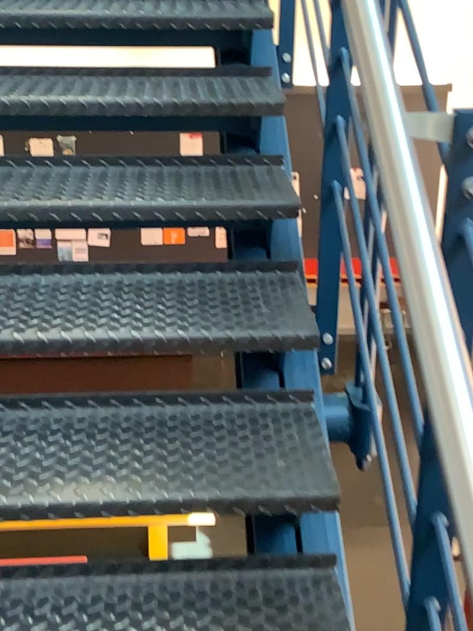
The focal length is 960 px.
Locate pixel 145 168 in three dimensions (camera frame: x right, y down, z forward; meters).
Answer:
(-0.21, -0.33, 2.17)

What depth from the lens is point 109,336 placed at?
1.81 m

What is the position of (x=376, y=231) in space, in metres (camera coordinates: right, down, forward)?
(0.23, -0.14, 1.62)

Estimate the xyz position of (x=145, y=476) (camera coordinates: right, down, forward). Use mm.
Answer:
(-157, 276, 1661)

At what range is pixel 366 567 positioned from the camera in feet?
5.09

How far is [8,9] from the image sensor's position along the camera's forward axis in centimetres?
249

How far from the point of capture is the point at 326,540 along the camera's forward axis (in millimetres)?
1730

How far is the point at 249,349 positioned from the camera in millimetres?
1905

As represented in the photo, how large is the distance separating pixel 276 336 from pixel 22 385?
1.61ft

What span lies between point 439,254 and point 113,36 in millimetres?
1612

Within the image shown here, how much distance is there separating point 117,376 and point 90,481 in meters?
0.26

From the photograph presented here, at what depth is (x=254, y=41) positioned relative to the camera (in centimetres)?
254

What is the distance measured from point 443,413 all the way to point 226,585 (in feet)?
3.16

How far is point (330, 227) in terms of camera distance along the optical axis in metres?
1.88

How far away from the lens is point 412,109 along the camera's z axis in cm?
128

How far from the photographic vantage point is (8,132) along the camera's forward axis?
2215 mm
